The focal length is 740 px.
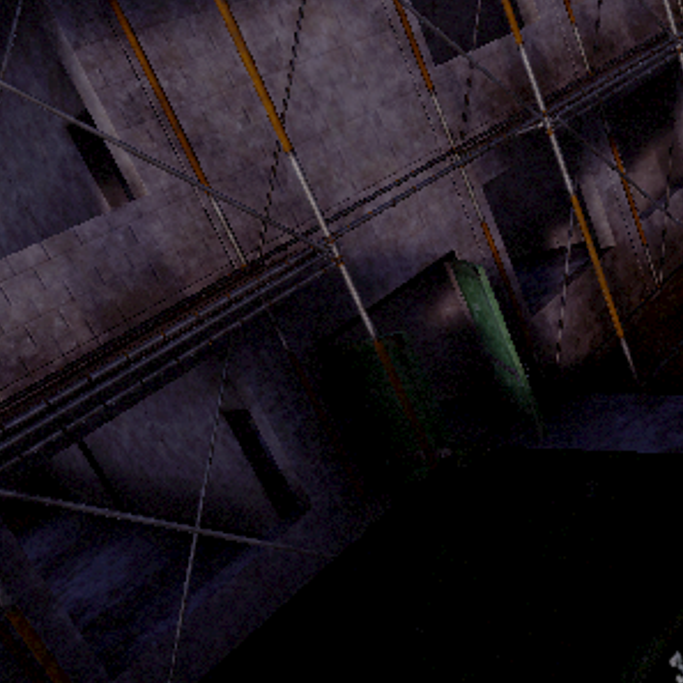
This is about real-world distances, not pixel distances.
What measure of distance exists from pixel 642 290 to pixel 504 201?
268 inches

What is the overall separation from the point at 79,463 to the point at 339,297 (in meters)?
9.32

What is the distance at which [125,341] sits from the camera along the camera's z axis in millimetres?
7103

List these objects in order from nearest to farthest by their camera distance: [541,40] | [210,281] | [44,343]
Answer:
[44,343], [210,281], [541,40]

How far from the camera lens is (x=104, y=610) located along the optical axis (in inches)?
435

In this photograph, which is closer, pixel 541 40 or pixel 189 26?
pixel 189 26

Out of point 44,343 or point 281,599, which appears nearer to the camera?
point 44,343

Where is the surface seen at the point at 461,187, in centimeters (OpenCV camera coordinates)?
(174, -219, 1097)

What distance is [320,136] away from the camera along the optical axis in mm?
9404

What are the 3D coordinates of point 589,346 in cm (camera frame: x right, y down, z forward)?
(427, 14, 1268)

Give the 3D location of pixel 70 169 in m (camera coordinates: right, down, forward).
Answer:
(-3.46, -2.14, 9.61)

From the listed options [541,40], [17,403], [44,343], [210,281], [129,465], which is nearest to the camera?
[17,403]

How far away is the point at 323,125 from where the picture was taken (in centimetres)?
944

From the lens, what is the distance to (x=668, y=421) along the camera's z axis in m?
9.50

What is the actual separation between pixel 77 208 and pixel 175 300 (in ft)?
9.99

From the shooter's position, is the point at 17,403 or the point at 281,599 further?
the point at 281,599

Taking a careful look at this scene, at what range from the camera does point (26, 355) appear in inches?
271

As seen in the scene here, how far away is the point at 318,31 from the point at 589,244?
440 centimetres

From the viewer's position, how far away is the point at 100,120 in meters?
7.80

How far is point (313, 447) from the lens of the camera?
8.82 meters

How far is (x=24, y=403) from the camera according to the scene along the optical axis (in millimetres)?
6342

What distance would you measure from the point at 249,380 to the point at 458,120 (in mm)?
5315

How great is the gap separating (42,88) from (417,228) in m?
4.99
